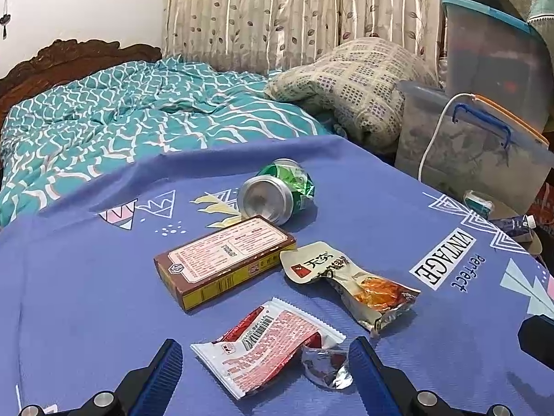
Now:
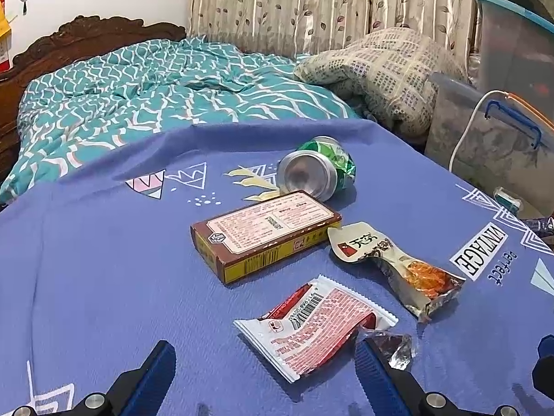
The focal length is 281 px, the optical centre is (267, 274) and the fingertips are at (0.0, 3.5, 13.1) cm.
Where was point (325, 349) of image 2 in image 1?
[270, 368]
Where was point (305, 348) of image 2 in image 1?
[254, 367]
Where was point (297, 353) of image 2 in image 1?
[247, 372]
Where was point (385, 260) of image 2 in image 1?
[336, 280]
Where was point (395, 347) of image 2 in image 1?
[340, 364]
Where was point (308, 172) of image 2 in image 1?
[265, 197]
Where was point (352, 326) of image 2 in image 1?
[296, 346]
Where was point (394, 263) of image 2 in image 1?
[346, 281]
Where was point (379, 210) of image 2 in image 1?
[340, 226]
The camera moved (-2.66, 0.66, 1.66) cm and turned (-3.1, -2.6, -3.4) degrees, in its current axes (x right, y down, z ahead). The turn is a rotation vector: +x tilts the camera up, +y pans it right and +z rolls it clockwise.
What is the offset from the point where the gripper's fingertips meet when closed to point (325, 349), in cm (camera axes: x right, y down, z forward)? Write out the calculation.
Match in image 1: (270, 368)
Lens distortion: small
With the camera's turn undone = (270, 368) rotated by (3.1, 2.6, 3.4) degrees = (278, 352)
Shift in x = 278 - 325 = -47 px
Pixels from centre = 278 - 267 = 11 px
Depth = (focal length * move right - pixels from centre * move ahead) / shift = (281 * (-2.66) - 11 * 1.66) / (-47) = (-747.46 - 18.26) / (-47) = -765.72 / (-47) = 16.3 cm
Right of the camera ~ 3.5 cm
Down from the camera ~ 4.5 cm
Offset = (right, down, depth) - fingertips = (3.5, 4.5, 16.3) - (0.0, 3.5, 13.1) = (3.5, 1.0, 3.2) cm
Between the fingers? no
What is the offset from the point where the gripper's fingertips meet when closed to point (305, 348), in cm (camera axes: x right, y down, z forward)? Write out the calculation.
Match in image 1: (254, 367)
Lens distortion: small
With the camera's turn undone = (254, 367) rotated by (3.1, 2.6, 3.4) degrees = (262, 350)
Shift in x = 262 - 305 = -43 px
Pixels from centre = 262 - 267 = -5 px
Depth = (focal length * move right - pixels from centre * move ahead) / shift = (281 * (-2.66) - (-5) * 1.66) / (-43) = (-747.46 - (-8.3)) / (-43) = -739.16 / (-43) = 17.2 cm
Right of the camera = (x - centre x) * depth / focal length = (305 - 267) * 17.2 / 281 = 2.3 cm
Down from the camera = (y - centre y) * depth / focal length = (348 - 274) * 17.2 / 281 = 4.5 cm
Offset = (right, down, depth) - fingertips = (2.3, 4.5, 17.2) - (0.0, 3.5, 13.1) = (2.3, 1.0, 4.1) cm
Between the fingers? no
